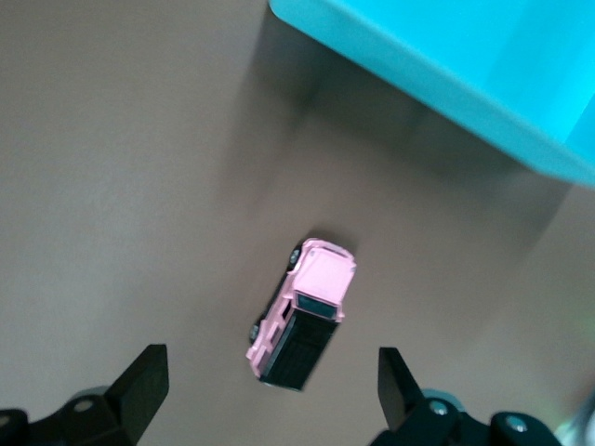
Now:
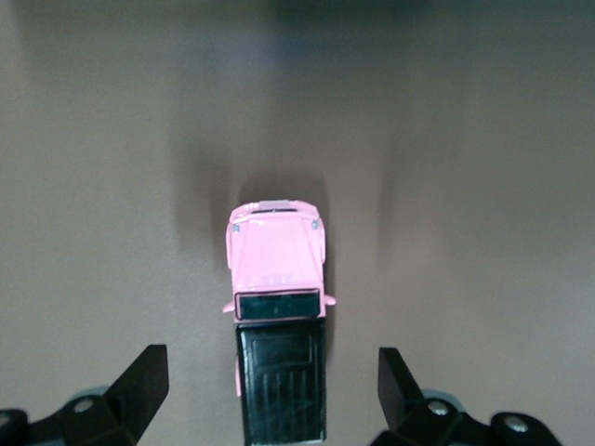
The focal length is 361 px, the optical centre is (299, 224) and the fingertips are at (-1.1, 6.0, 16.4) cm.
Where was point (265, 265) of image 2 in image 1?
[317, 280]
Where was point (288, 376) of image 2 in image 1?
[305, 348]
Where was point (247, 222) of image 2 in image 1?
[319, 253]
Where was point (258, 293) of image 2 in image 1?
[307, 294]
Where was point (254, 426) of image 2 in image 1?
[270, 370]
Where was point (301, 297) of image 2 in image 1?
[327, 306]
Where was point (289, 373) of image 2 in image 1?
[307, 346]
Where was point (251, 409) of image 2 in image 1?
[275, 359]
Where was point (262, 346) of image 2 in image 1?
[300, 326]
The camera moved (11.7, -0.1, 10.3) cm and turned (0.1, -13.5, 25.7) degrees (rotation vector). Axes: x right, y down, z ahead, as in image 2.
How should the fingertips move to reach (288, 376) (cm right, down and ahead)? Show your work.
In image 1: (305, 348)
Lens distortion: small
Without the rotation = (305, 348) rotated by (-0.1, 13.5, -25.7) degrees = (446, 320)
Disparity in x = 446 - 288 = 158 px
Pixels from centre = 446 - 299 = 147 px
Depth = (focal length · move right - pixels from centre · move ahead) / disparity = (361 · 11.7 - 147 · 10.3) / 158 = (4223.7 - 1514.1) / 158 = 2709.6 / 158 = 17.1 cm
Right of the camera = (x - centre x) · depth / focal length = (288 - 299) · 17.1 / 361 = -0.5 cm
Down from the camera = (y - centre y) · depth / focal length = (376 - 224) · 17.1 / 361 = 7.2 cm
From the fingertips = (right, down, depth) - fingertips = (-0.5, 7.2, 17.1) - (-1.1, 6.0, 16.4) = (0.6, 1.2, 0.7) cm
Between the fingers? maybe
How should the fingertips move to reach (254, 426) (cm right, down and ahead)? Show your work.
In image 1: (270, 370)
Lens distortion: small
Without the rotation = (270, 370) rotated by (-0.1, 13.5, -25.7) degrees = (422, 354)
Disparity in x = 422 - 254 = 168 px
Pixels from centre = 422 - 299 = 123 px
Depth = (focal length · move right - pixels from centre · move ahead) / disparity = (361 · 11.7 - 123 · 10.3) / 168 = (4223.7 - 1266.9) / 168 = 2956.8 / 168 = 17.6 cm
Right of the camera ≈ -2.2 cm
Down from the camera ≈ 10.0 cm
From the fingertips = (right, down, depth) - fingertips = (-2.2, 10.0, 17.6) - (-1.1, 6.0, 16.4) = (-1.1, 4.0, 1.2) cm
Between the fingers? no
